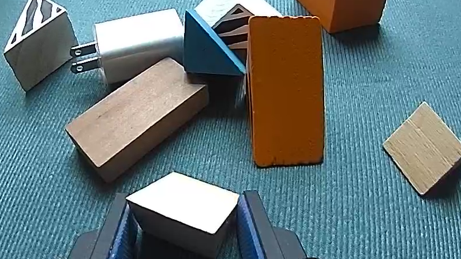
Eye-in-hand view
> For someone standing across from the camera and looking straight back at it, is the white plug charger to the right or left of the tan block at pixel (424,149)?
right
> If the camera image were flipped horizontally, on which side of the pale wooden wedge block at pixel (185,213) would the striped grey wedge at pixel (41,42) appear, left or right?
right
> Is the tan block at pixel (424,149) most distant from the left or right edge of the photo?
left
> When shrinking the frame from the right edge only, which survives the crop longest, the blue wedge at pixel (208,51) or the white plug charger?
the white plug charger
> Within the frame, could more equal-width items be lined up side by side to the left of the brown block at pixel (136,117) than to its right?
no
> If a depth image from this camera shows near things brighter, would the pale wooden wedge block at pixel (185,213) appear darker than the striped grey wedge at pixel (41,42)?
no
